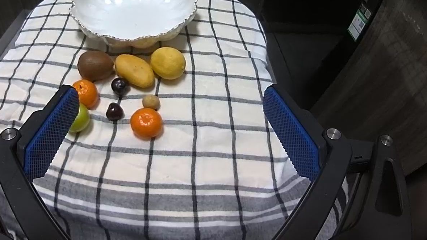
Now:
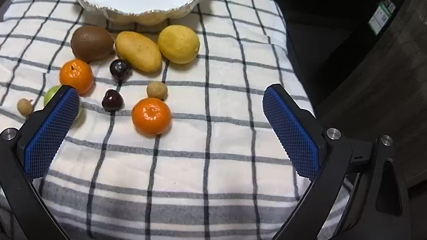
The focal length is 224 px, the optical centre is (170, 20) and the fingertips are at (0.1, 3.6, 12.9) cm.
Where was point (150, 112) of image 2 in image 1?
[144, 119]
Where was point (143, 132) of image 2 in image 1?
[140, 136]
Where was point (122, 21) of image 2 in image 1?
[119, 45]
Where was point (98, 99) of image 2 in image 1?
[102, 111]
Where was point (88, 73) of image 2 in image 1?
[94, 90]
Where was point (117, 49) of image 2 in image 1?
[116, 69]
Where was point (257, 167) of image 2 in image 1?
[238, 163]
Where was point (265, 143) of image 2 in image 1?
[244, 143]
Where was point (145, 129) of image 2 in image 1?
[141, 133]
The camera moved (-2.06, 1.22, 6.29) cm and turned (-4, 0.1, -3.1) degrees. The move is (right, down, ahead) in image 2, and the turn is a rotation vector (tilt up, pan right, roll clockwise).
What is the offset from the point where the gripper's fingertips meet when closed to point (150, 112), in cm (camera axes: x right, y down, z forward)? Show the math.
Match in image 1: (144, 119)
Lens distortion: too large to triangulate
Depth ≈ 23.6 cm
Right of the camera ≈ -2.3 cm
Down from the camera ≈ 10.3 cm
Offset = (right, down, depth) - fingertips = (-2.3, 10.3, 23.6) - (0.1, 3.6, 12.9) = (-2.4, 6.7, 10.7) cm
Is that point where the fingertips would close? no
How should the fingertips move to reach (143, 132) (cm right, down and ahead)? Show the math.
Match in image 1: (140, 136)
Lens distortion: too large to triangulate
Depth ≈ 23.2 cm
Right of the camera ≈ -3.0 cm
Down from the camera ≈ 12.8 cm
Offset = (right, down, depth) - fingertips = (-3.0, 12.8, 23.2) - (0.1, 3.6, 12.9) = (-3.1, 9.2, 10.3) cm
Is that point where the fingertips would close? no
